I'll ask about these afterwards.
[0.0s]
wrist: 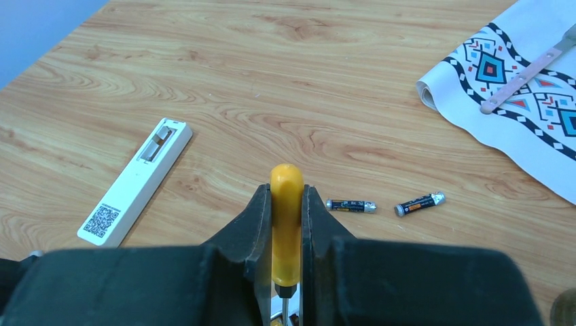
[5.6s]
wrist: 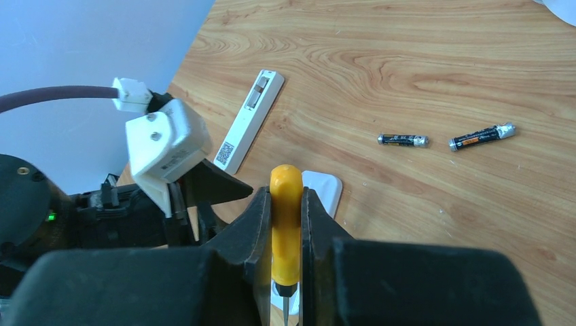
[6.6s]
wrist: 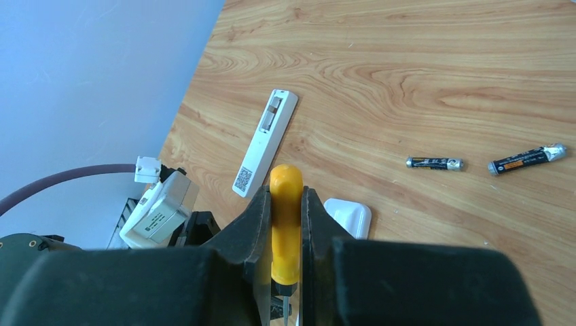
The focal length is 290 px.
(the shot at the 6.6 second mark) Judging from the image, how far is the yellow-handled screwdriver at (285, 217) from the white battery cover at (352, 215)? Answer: About 0.143 m, straight-line.
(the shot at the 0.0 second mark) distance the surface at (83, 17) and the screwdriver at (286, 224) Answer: They're about 0.668 m apart.
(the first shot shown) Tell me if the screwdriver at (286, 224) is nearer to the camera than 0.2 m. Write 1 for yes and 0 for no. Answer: 1
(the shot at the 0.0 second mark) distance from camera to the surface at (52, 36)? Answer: That's 0.533 m.
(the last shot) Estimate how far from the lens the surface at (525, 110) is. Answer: 0.209 m, roughly.
